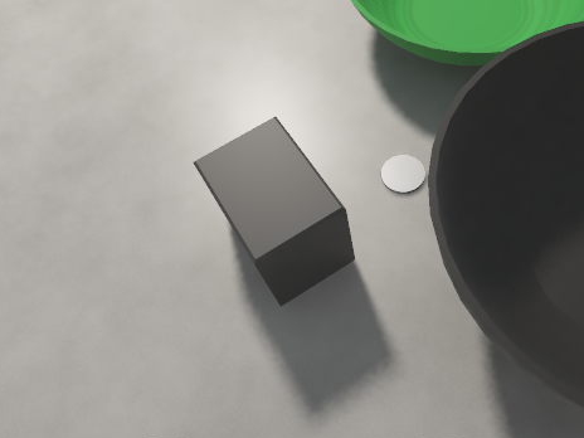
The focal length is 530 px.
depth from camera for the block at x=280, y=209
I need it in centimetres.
21.6 centimetres
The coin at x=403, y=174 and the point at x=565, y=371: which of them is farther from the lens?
the coin at x=403, y=174
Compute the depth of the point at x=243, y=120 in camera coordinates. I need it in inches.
12.3 inches
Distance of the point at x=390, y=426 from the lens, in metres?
0.222 metres
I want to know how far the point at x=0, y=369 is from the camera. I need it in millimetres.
266 millimetres
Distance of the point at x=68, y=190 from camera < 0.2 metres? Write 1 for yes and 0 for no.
0
